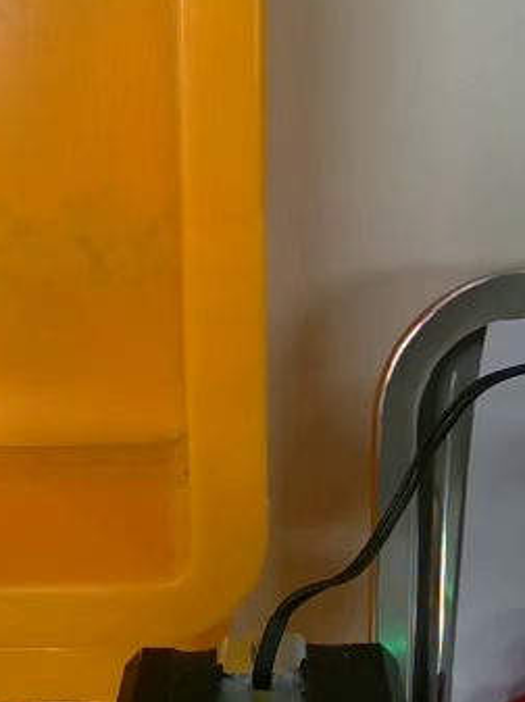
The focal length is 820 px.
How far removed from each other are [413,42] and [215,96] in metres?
0.09

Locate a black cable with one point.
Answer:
[417, 465]

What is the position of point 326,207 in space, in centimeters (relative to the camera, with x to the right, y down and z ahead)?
(1.8, -4.0, 22.5)

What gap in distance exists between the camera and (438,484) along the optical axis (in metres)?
0.24

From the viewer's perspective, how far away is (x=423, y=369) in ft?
0.69

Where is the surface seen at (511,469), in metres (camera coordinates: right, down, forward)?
(0.074, 0.035, 0.246)

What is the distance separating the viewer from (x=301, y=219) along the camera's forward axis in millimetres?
226

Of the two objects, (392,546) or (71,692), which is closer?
(71,692)

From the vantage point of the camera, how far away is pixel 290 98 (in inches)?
8.53

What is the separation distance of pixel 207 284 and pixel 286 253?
7.0 centimetres

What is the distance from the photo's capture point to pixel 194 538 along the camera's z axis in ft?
0.58

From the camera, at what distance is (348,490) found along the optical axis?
9.85 inches

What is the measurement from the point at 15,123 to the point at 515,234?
0.462 feet

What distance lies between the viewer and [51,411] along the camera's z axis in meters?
0.24

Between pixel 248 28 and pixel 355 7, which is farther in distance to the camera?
pixel 355 7

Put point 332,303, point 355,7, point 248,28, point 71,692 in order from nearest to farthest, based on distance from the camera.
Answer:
point 248,28
point 71,692
point 355,7
point 332,303

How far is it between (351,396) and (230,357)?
0.08 meters

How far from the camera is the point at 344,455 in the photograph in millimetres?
247
